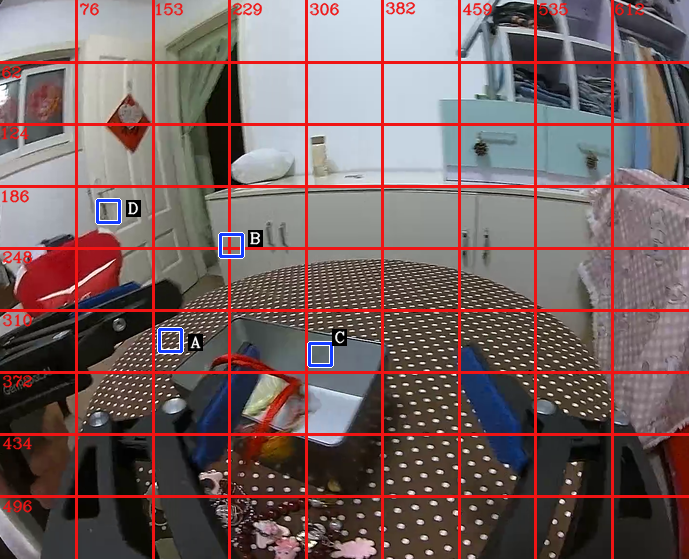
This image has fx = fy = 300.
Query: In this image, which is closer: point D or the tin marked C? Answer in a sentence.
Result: Checking point D against the tin marked C, the one with less depth is the tin marked C.
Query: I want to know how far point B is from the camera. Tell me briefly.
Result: The camera is separated from point B by 1.31 m.
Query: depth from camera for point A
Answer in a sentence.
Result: Looking through the camera, point A is about 0.34 m away.
